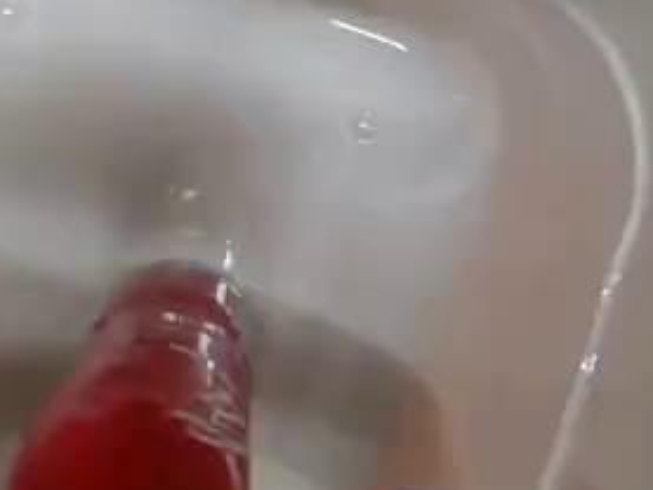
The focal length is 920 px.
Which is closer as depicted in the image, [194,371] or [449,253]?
[194,371]

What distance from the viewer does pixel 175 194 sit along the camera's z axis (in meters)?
0.279

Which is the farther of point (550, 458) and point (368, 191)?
point (368, 191)

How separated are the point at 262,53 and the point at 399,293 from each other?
0.085 metres

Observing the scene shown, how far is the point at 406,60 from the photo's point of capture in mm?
272

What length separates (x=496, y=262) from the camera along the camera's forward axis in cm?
26.6

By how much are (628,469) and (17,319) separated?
0.615 feet

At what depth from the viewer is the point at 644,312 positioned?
18.5cm

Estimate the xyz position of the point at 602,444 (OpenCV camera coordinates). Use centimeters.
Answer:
(5.2, 3.8, 18.9)

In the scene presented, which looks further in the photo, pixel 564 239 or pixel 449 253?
pixel 449 253

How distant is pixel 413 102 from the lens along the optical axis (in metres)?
0.276

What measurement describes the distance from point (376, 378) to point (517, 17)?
13.0 centimetres

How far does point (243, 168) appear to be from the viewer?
27.8cm

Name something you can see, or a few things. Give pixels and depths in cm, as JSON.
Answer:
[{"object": "bottle", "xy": [142, 467], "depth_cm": 17.2}]

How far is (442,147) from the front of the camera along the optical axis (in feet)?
0.919

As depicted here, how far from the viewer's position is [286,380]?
0.972 ft

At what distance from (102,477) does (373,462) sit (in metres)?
0.147

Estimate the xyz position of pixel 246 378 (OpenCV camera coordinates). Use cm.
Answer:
(-2.5, 3.9, 27.5)
